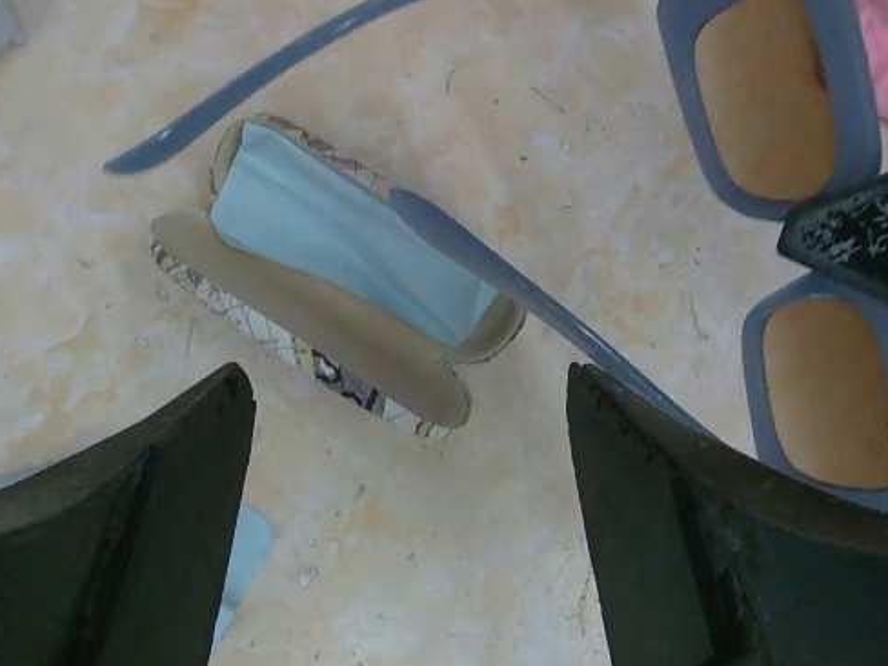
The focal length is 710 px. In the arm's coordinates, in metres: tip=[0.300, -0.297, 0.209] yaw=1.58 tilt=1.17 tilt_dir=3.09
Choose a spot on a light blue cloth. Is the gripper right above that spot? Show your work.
Light blue cloth: pixel (284, 208)
Where the gripper would land: (349, 451)
Gap right in the image ~ -0.035 m
Gap up in the image ~ 0.109 m
Image right, in the arm's axes = (cos(yaw), sin(yaw)) = (cos(1.58), sin(1.58)) = (-0.009, 1.000)
Image up, in the arm's axes = (-sin(yaw), cos(yaw)) = (-1.000, -0.009)
Move = gap right * image right + gap up * image up = -0.035 * (-0.009, 1.000) + 0.109 * (-1.000, -0.009) = (-0.109, -0.036) m
Target = tip + move = (0.300, -0.297) + (-0.109, -0.036) = (0.191, -0.333) m
Distance to move = sqrt((-0.109)**2 + (-0.036)**2) = 0.115 m
Lined up (within 0.02 m)? 0.115 >= 0.02, so no
